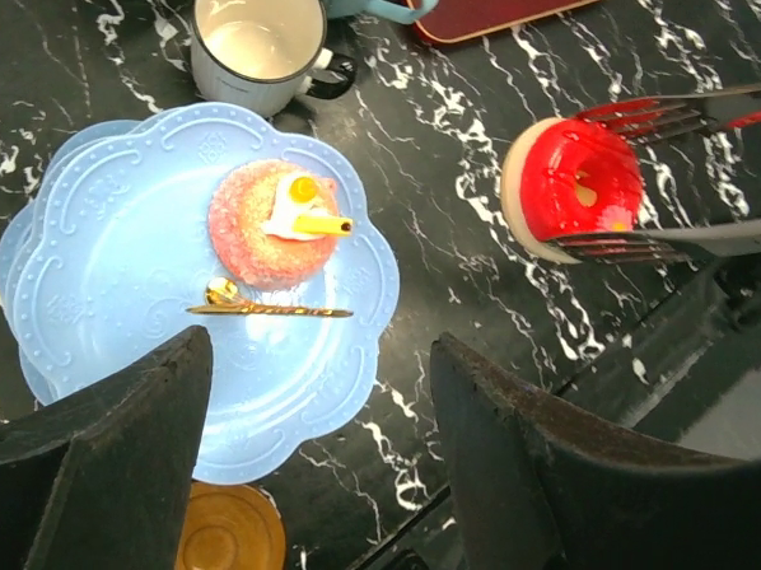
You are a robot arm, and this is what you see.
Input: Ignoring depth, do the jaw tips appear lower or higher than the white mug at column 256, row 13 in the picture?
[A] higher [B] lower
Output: B
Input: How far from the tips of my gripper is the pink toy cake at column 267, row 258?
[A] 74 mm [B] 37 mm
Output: A
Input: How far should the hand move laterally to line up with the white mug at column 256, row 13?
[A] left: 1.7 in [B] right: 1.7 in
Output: A
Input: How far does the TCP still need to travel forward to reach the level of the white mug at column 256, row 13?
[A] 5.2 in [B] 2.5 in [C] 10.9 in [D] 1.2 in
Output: C
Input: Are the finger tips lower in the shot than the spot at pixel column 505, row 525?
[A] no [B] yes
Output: A
